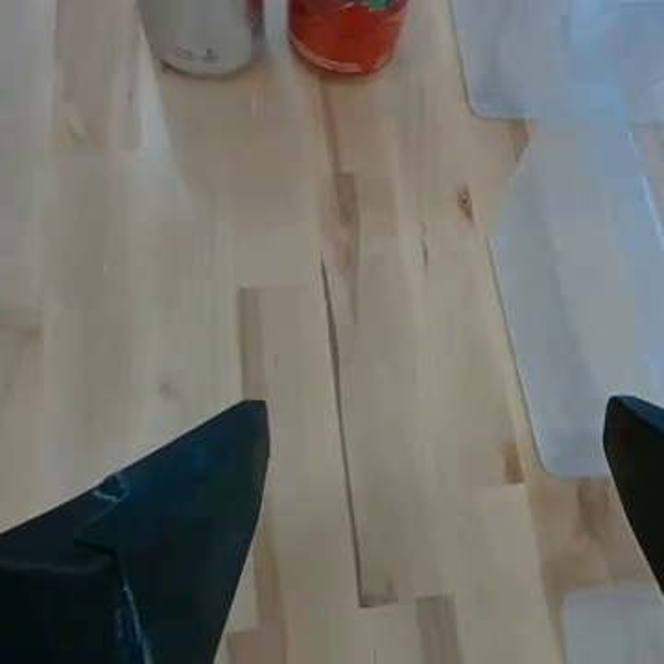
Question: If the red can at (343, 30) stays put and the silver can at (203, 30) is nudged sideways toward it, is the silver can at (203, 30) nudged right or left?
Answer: Right.

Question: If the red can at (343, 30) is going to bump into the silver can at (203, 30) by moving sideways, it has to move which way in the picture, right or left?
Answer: Left.

